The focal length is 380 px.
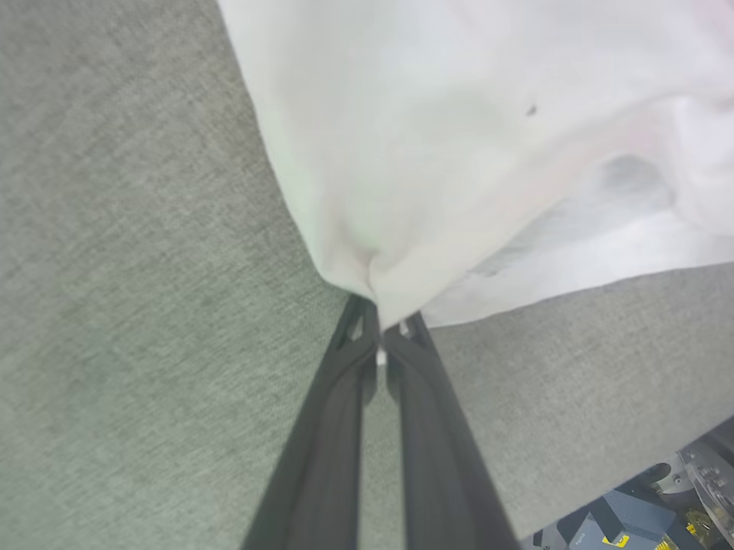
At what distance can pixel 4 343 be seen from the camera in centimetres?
11.0

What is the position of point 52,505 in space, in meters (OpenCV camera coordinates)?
(-0.106, 0.078, 0.130)

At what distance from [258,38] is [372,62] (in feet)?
0.085

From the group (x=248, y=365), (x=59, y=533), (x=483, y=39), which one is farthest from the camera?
(x=59, y=533)

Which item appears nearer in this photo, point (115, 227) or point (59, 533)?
point (115, 227)

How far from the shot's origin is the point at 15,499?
5.12 inches

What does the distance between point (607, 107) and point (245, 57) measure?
88 mm

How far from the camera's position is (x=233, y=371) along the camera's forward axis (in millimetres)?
112

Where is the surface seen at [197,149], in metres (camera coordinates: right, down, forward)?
(-0.040, -0.030, 0.091)

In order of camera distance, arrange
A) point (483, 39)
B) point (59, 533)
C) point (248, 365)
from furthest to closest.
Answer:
1. point (59, 533)
2. point (248, 365)
3. point (483, 39)

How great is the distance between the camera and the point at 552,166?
3.60 inches

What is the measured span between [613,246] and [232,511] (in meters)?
0.149

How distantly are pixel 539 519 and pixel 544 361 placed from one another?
7.3 centimetres

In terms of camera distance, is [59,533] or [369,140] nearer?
[369,140]

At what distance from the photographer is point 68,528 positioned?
0.439 ft

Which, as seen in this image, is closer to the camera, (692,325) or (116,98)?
(116,98)

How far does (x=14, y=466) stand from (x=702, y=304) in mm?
227

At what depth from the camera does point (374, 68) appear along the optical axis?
0.085 m

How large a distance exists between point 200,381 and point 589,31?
13.8cm

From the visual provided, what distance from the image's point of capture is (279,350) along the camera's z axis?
0.360 feet

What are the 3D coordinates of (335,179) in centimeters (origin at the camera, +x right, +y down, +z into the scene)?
(-0.8, -2.4, 9.4)

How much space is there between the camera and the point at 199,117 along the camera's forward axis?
0.292 feet

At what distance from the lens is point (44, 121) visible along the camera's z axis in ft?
0.297
